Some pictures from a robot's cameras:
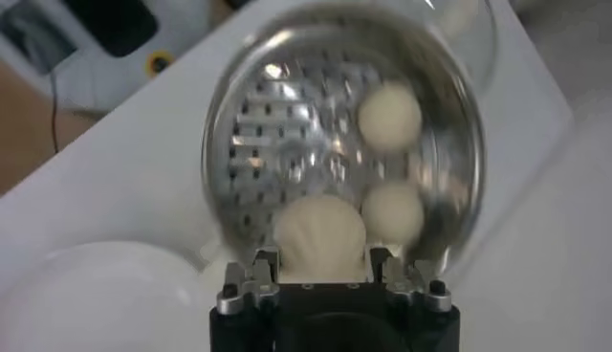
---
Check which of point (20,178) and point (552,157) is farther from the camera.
Point (20,178)
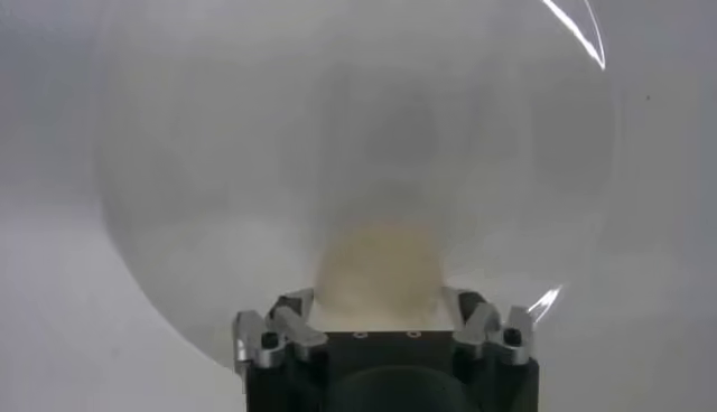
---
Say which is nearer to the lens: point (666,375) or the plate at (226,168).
The plate at (226,168)
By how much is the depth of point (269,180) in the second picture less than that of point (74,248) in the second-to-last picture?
16.7 cm
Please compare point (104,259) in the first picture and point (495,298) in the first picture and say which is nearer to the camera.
Point (104,259) in the first picture
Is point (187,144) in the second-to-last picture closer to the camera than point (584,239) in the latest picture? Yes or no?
No
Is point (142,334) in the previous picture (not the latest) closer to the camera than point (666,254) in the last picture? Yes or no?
No
